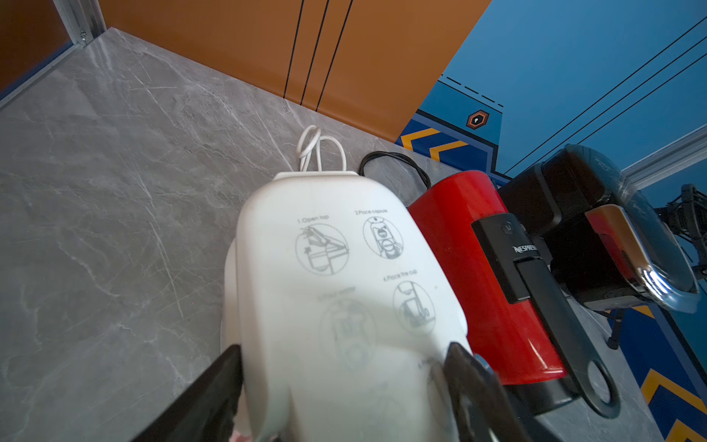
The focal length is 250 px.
The scene depth at the red machine @ 458,244 is 23.9 centimeters.
The z-distance from the camera to the surface at 414,308 is 10.5 centimeters.
The difference in camera distance, the surface at 326,146 minus the surface at 266,175, is 8.0 centimeters.
The vector from the red machine @ 458,244 to the surface at 266,175 has a length of 29.6 centimeters.
From the lens, the surface at 547,237 is about 32.3 centimeters away.
The straight-line distance between the surface at 414,308 and the surface at 405,412 is 3.4 centimeters.
Depth comparison of the surface at 405,412 and the surface at 197,121: the farther is the surface at 197,121.
The z-distance from the camera to the surface at 404,101 is 52.6 centimeters.
